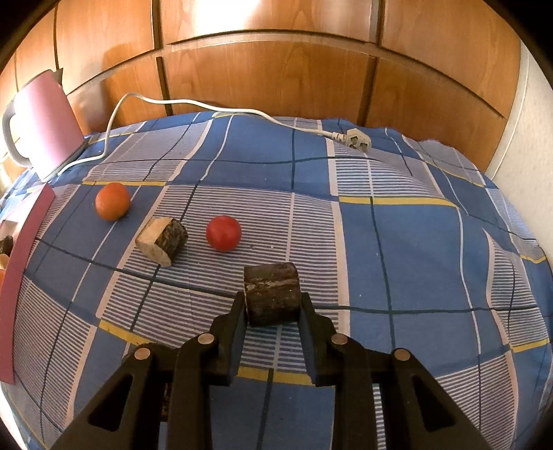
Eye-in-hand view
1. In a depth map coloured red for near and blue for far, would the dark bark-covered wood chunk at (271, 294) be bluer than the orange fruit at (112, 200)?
no
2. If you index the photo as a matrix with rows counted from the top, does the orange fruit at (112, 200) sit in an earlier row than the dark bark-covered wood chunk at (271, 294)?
yes
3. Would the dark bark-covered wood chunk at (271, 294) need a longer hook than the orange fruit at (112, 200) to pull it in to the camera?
no
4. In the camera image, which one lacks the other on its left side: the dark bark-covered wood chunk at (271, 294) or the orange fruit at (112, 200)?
the orange fruit
